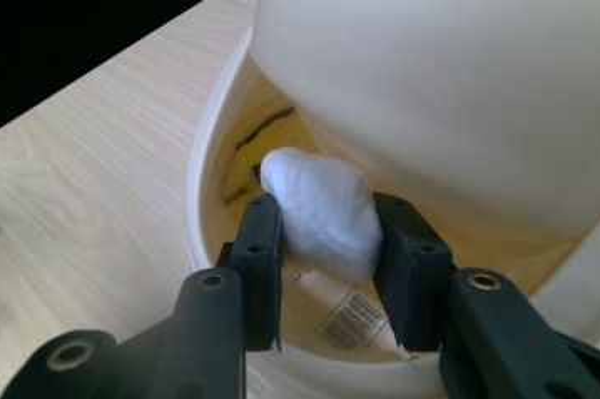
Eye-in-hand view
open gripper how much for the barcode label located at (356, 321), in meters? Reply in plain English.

The true width of the barcode label located at (356, 321) is 0.03 meters.

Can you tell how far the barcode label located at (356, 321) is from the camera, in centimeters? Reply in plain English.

The barcode label located at (356, 321) lies at roughly 23 centimeters from the camera.

